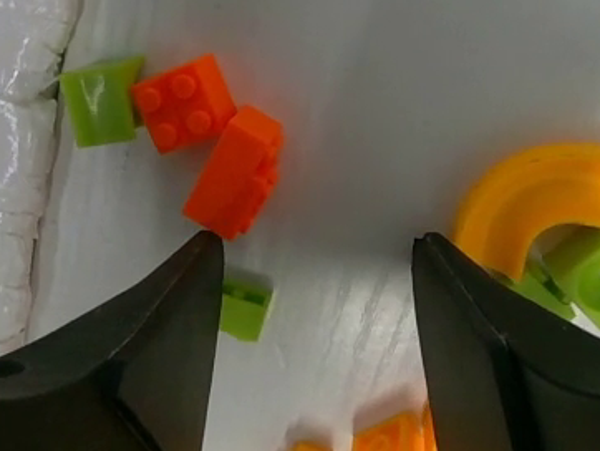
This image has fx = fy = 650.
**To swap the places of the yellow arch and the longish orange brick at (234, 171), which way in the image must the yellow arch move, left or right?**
left

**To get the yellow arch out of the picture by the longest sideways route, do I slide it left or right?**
left

